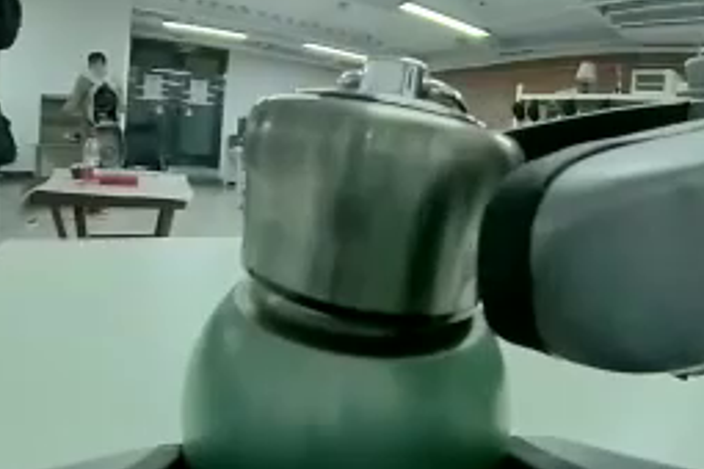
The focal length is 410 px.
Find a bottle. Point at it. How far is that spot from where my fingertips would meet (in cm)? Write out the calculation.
Where the fingertips would meet: pixel (367, 434), depth ≈ 11.0 cm
Bottle: pixel (343, 412), depth ≈ 7.6 cm
Ahead = object depth - fingertip depth = 7.6 - 11.0 = -3.4 cm
Right of the fingertips ≈ -0.7 cm
Down from the fingertips ≈ -2.1 cm
Distance = sqrt(ahead^2 + right^2 + down^2) = sqrt((-3.4)^2 + (-0.7)^2 + (-2.1)^2) = 4.1 cm
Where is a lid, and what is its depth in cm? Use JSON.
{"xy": [374, 183], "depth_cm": 7.0}
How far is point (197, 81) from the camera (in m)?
4.741
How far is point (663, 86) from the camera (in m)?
3.207
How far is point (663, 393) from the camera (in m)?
0.249
